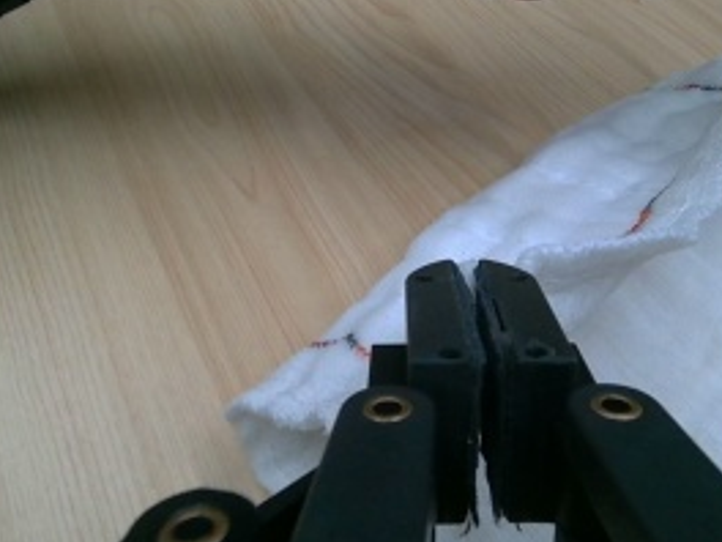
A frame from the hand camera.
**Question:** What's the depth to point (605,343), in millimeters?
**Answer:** Roughly 208 mm from the viewpoint.

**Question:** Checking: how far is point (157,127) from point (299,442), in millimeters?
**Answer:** Somewhere around 160 mm.

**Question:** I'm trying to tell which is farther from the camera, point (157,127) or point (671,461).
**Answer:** I think point (157,127).

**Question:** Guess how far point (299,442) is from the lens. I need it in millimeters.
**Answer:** The depth is 183 mm.

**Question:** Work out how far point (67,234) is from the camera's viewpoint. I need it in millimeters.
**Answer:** That's 232 mm.

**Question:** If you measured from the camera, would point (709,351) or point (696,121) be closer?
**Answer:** It looks like point (709,351) is nearer.

